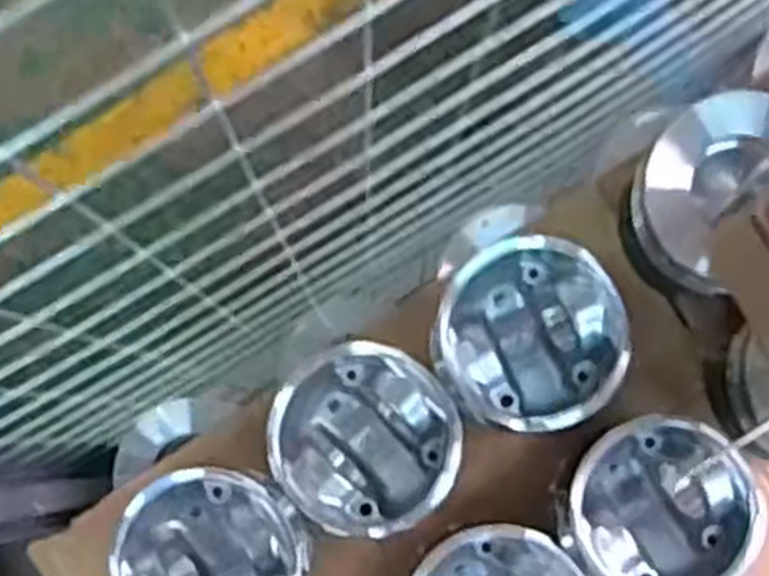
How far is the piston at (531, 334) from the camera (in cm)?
66.6
